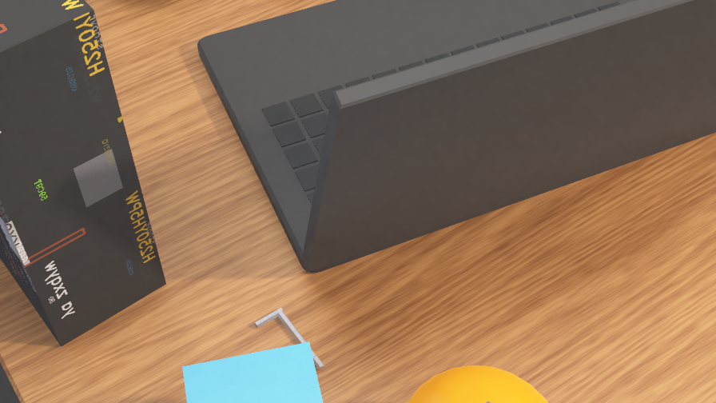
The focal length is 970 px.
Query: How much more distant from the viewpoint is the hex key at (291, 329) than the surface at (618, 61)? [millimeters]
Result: 80 mm
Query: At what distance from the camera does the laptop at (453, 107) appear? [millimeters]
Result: 414 mm
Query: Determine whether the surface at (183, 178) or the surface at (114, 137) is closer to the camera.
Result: the surface at (114, 137)
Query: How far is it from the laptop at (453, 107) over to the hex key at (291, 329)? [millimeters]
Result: 171 mm
